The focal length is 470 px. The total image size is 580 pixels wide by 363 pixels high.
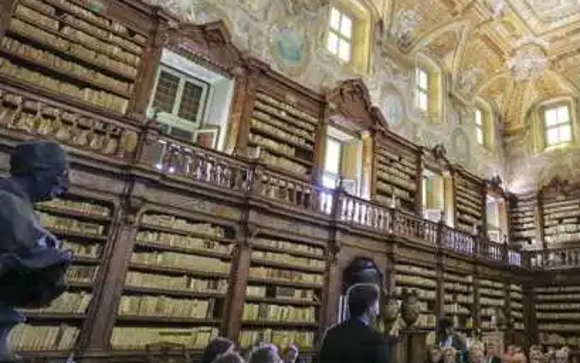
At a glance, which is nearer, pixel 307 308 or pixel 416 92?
pixel 307 308

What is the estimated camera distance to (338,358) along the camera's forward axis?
8.94 ft

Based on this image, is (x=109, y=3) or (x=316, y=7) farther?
(x=316, y=7)

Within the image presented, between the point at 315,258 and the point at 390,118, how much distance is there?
4681mm

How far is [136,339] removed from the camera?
6430mm

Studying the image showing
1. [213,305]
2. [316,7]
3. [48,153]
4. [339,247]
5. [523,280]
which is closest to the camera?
[48,153]

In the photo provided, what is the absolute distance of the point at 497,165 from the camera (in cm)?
1441

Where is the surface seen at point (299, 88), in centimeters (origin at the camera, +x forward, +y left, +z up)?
(902, -25, 180)

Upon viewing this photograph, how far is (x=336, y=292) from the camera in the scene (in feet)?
26.9

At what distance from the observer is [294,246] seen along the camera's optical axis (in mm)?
7987

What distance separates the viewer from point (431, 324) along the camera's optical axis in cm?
967

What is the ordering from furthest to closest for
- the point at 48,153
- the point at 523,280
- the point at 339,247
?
1. the point at 523,280
2. the point at 339,247
3. the point at 48,153

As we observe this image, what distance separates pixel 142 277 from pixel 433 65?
989 cm

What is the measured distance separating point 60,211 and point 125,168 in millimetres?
814

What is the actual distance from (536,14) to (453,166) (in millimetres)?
5434

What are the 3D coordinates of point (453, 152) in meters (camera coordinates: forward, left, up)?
(12.85, -4.75, 0.82)

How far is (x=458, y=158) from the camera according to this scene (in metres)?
13.0

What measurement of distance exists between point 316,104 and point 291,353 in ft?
15.6

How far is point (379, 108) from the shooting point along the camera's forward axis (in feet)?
34.5

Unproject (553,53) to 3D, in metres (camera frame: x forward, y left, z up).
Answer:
(13.45, -8.61, 4.16)

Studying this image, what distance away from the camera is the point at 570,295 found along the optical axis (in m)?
11.6

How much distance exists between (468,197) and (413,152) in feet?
9.19

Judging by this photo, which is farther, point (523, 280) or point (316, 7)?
point (523, 280)
